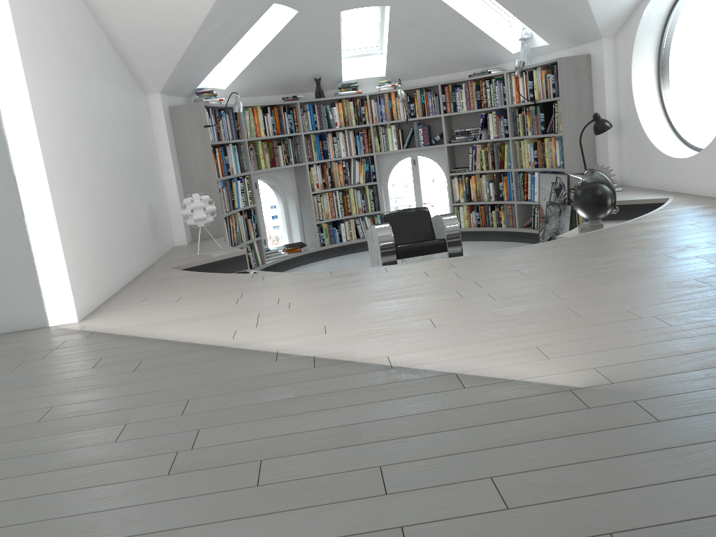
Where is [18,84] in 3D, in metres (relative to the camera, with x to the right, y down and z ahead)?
(-1.82, -0.88, 3.32)

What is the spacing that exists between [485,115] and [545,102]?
739 mm

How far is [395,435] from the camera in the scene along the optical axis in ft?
5.77

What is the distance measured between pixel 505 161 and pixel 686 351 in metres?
5.72

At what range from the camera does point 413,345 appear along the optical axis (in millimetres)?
2475

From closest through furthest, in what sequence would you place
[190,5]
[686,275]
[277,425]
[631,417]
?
[631,417], [277,425], [686,275], [190,5]

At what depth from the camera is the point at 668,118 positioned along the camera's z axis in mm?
5860

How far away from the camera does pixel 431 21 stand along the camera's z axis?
7183 mm

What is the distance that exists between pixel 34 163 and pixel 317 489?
2.71 meters

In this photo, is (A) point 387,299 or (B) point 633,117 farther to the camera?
(B) point 633,117

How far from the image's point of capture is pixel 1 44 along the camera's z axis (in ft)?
10.7

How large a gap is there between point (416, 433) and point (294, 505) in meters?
0.43

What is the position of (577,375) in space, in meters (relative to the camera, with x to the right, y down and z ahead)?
(0.71, 0.41, 2.00)

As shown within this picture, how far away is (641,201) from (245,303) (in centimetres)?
363

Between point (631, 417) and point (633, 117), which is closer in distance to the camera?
point (631, 417)

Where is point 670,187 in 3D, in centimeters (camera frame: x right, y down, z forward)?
(279, -56, 554)

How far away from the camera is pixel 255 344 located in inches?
108

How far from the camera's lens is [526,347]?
2290 mm

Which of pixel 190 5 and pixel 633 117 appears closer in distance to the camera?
pixel 190 5

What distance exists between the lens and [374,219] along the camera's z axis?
27.7ft

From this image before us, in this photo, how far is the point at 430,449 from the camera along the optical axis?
65.3 inches

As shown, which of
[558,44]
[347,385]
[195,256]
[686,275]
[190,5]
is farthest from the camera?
[558,44]

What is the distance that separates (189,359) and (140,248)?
102 inches
